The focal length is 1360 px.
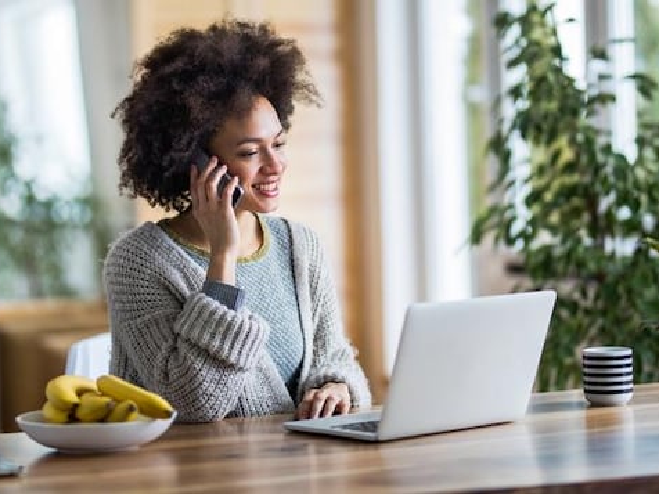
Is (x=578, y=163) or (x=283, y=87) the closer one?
(x=283, y=87)

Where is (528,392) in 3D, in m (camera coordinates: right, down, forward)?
(0.33, 0.24, 2.28)

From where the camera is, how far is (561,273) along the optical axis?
380 centimetres

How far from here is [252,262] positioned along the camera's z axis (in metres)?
2.73

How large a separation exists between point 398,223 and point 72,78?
195 cm

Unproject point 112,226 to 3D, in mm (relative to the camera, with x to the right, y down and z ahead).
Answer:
(-1089, -104, 6837)

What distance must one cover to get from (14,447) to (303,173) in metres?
3.96

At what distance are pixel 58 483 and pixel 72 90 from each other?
17.1 ft

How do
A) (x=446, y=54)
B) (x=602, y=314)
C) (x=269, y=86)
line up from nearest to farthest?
(x=269, y=86)
(x=602, y=314)
(x=446, y=54)

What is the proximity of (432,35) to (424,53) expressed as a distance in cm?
9

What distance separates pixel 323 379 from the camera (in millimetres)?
2647

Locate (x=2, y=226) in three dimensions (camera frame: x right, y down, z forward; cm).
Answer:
(-159, -10, 660)

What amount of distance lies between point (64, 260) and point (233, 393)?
457cm

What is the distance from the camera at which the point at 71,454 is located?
6.81 feet

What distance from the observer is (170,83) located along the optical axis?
2728 millimetres

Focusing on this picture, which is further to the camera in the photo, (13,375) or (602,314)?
(13,375)

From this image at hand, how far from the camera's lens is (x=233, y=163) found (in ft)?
8.94

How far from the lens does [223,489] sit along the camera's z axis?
1781mm

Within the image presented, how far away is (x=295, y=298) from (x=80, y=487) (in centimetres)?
102

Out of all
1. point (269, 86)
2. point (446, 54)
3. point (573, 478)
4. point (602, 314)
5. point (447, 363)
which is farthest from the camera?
point (446, 54)

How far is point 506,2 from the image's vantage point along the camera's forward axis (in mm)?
5448

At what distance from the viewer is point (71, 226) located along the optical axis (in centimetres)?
670

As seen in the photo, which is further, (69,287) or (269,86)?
(69,287)
